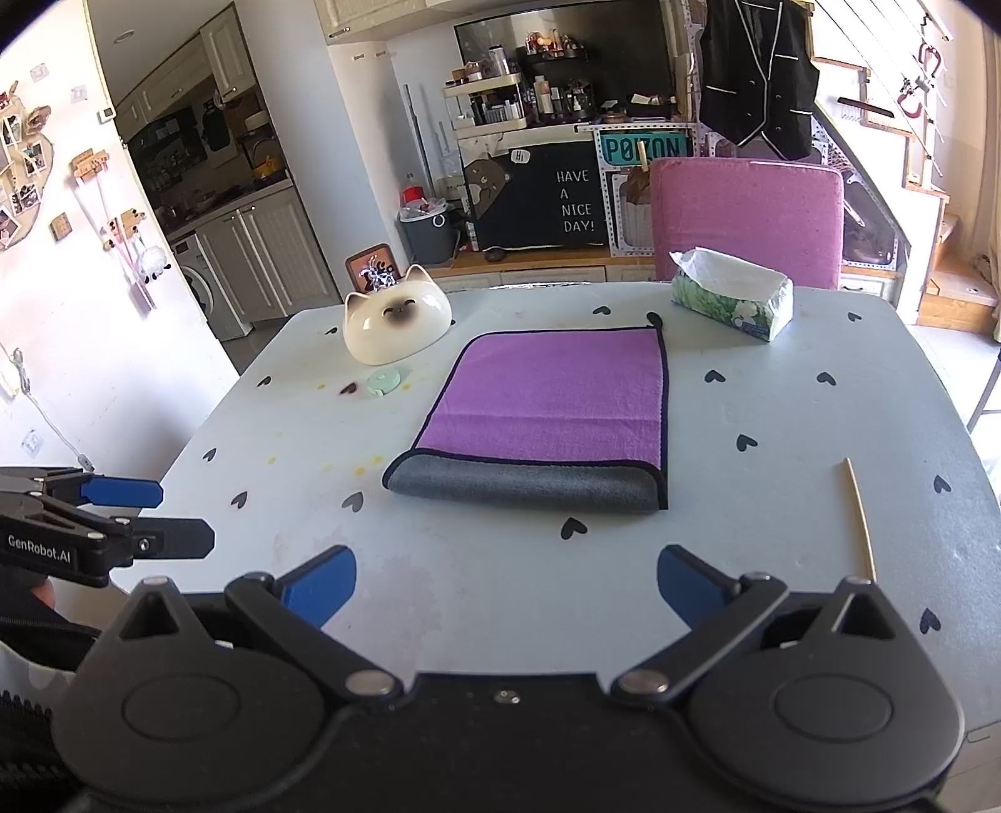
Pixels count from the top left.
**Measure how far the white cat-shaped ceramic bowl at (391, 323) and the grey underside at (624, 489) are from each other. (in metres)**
0.429 m.

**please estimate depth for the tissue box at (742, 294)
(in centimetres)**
55.3 cm.

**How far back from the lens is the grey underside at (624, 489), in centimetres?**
43.7 cm.

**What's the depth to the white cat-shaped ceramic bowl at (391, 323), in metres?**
0.668 m.

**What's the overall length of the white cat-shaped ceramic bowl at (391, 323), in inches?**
6.8 in.

